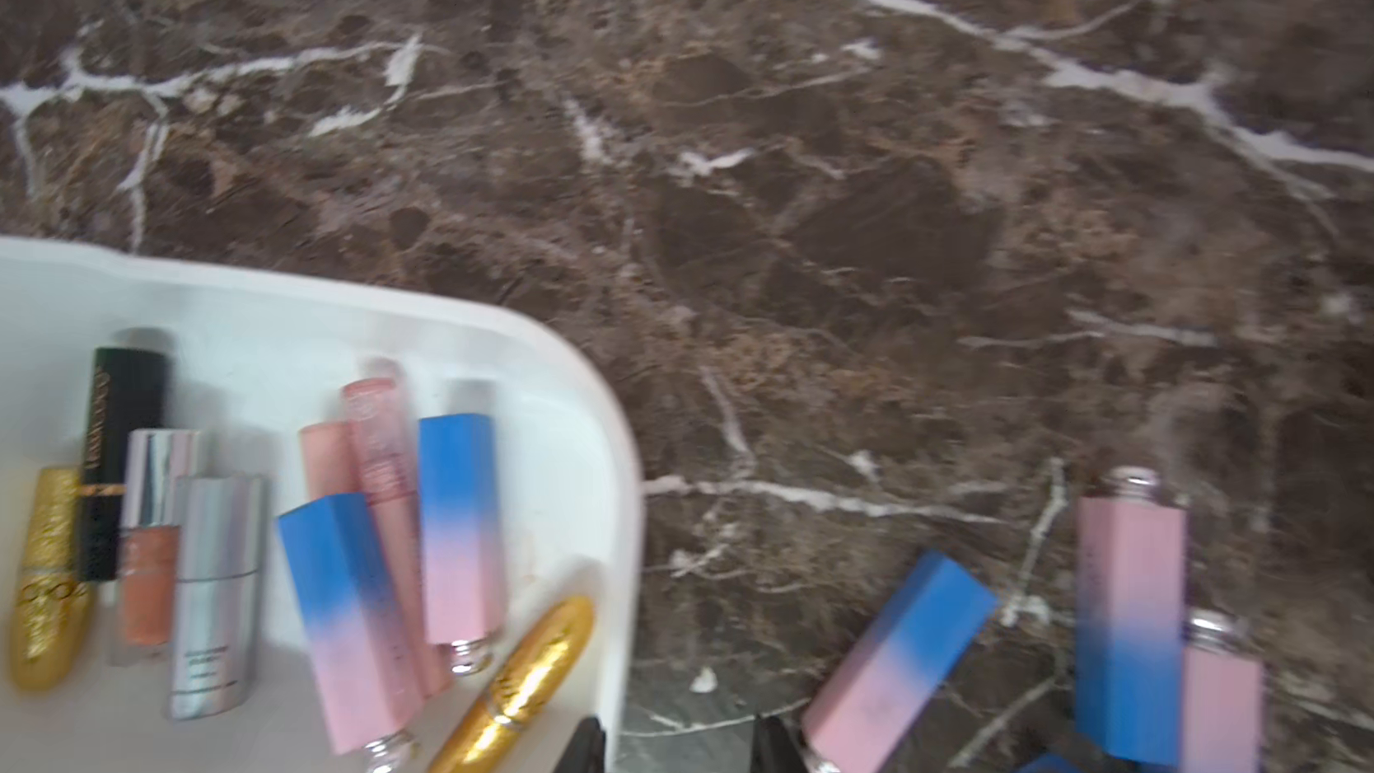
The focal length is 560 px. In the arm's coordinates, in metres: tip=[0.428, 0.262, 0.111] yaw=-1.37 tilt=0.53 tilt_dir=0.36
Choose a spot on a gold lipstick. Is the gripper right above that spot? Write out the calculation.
Gold lipstick: pixel (518, 694)
Going straight down, the gripper lands at: (703, 556)
Gap right in the image ≈ -0.060 m
Gap up in the image ≈ -0.038 m
Image right, in the arm's axes = (cos(yaw), sin(yaw)) = (cos(-1.37), sin(-1.37)) = (0.199, -0.980)
Image up, in the arm's axes = (-sin(yaw), cos(yaw)) = (0.980, 0.199)
Move = gap right * image right + gap up * image up = -0.060 * (0.199, -0.980) + (-0.038) * (0.980, 0.199) = (-0.049, 0.051) m
Goal = tip + move = (0.428, 0.262) + (-0.049, 0.051) = (0.379, 0.313) m
Length of the move = sqrt((-0.049)^2 + 0.051^2) = 0.071 m
Lined up (within 0.02 m)? 0.071 >= 0.02, so no
